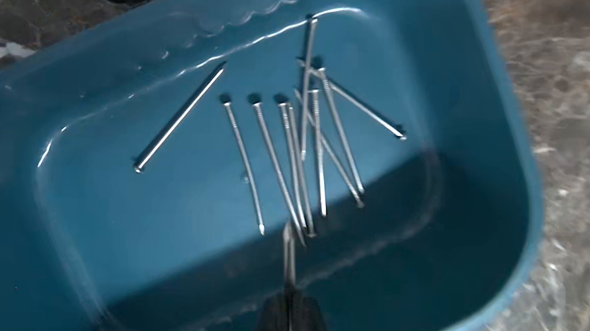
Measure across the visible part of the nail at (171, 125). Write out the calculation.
True size ≈ 7.7 cm
Endpoints: (135, 170), (225, 61)
Size in pixels = √((225 - 135)² + (170 - 61)²) = 141 px
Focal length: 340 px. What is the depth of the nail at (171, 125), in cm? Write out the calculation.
Distance = focal length · true size / size in pixels = 340 · 7.7 / 141 = 18.6 cm
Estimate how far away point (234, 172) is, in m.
0.197
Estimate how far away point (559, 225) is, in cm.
21.3
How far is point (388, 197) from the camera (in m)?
0.201
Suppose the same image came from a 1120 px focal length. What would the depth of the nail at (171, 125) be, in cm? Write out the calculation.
Distance = focal length · true size / size in pixels = 1120 · 7.7 / 141 = 61.2 cm
